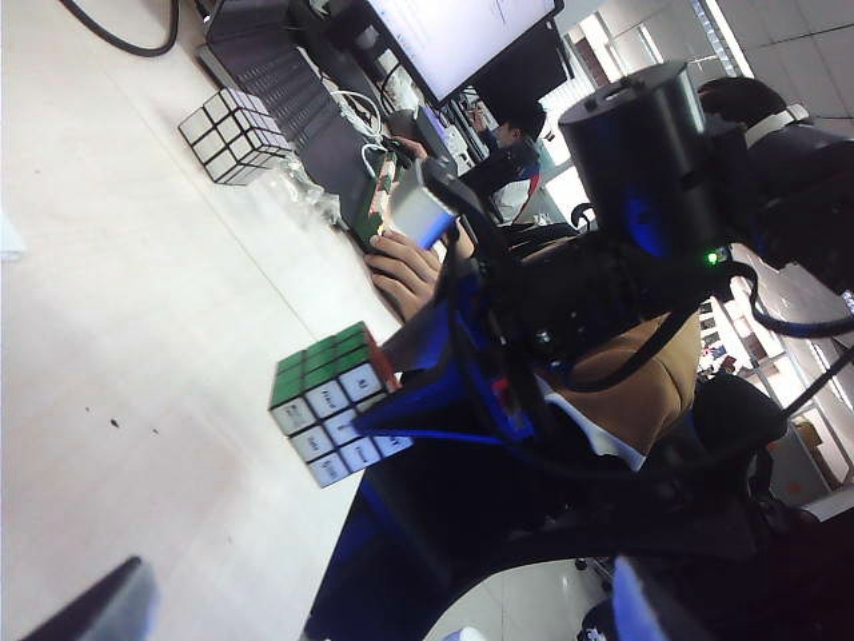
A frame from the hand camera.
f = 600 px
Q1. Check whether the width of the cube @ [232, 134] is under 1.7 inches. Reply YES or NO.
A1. NO

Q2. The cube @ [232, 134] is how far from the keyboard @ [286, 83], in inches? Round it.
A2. ~12 inches

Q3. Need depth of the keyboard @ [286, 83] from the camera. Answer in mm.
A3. ~782 millimeters

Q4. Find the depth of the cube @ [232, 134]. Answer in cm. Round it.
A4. ~51 centimeters

